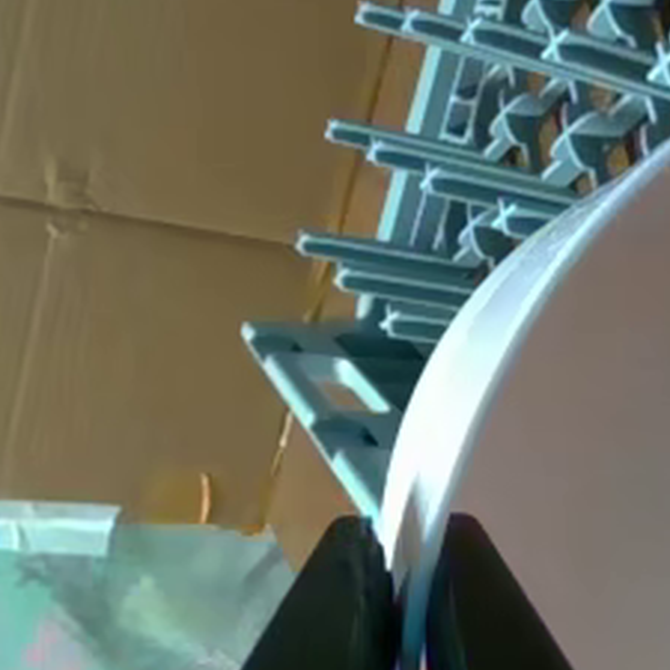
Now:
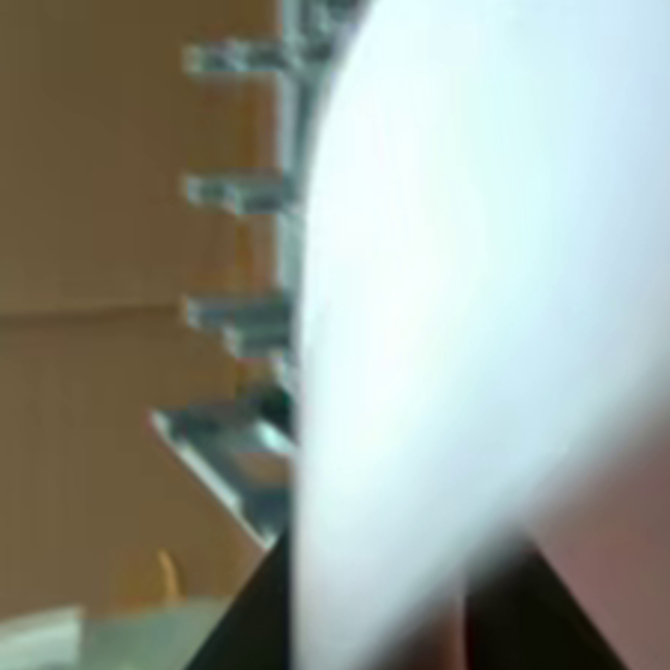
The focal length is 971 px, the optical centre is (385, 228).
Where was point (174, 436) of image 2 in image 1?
[259, 348]
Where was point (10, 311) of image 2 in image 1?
[123, 213]
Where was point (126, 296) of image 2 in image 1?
[229, 226]
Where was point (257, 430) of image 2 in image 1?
[334, 363]
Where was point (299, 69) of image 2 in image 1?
[450, 43]
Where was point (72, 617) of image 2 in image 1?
[110, 514]
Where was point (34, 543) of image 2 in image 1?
[92, 435]
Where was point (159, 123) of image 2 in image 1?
[297, 72]
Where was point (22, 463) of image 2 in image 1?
[100, 357]
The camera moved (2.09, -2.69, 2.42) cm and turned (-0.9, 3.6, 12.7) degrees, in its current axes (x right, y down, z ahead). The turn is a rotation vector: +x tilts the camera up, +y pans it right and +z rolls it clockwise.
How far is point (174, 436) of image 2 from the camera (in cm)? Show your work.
Same point in image 1: (259, 348)
Lens distortion: small
Without the rotation = (259, 348) rotated by (0.9, -3.6, -12.7) degrees = (225, 365)
Disparity in y = 365 - 436 = -71 px
Pixels from centre = 365 - 228 = 137 px
Depth = (focal length · move down - pixels from centre · move ahead) / disparity = (971 · (-2.69) - 137 · 2.42) / (-71) = (-2611.99 - 331.54) / (-71) = -2943.53 / (-71) = 41.5 cm
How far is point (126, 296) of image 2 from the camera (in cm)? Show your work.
Same point in image 1: (229, 226)
Lens distortion: small
Without the rotation = (229, 226) rotated by (0.9, -3.6, -12.7) degrees = (168, 252)
Disparity in y = 252 - 296 = -44 px
Pixels from centre = 252 - 228 = 24 px
Depth = (focal length · move down - pixels from centre · move ahead) / disparity = (971 · (-2.69) - 24 · 2.42) / (-44) = (-2611.99 - 58.08) / (-44) = -2670.07 / (-44) = 60.7 cm
